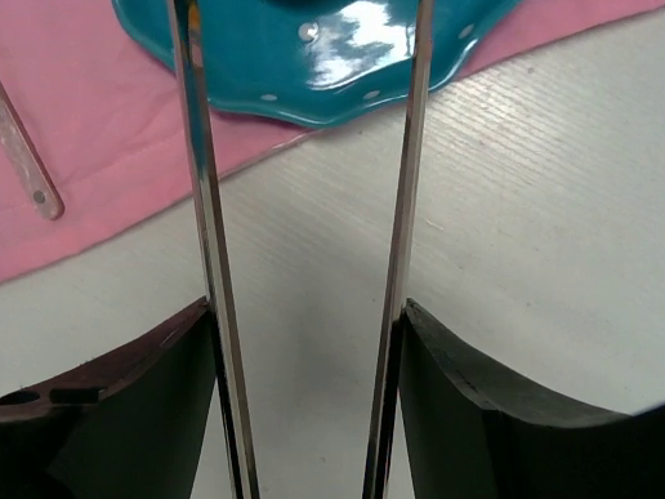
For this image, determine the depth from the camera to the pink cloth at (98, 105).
about 0.247 m
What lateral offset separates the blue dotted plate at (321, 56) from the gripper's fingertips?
right: 0.002 m
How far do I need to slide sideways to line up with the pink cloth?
left: 0.108 m
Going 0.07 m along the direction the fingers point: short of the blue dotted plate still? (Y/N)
Y
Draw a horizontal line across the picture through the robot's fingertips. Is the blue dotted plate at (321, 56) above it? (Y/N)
Y
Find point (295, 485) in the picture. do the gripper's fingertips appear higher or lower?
higher
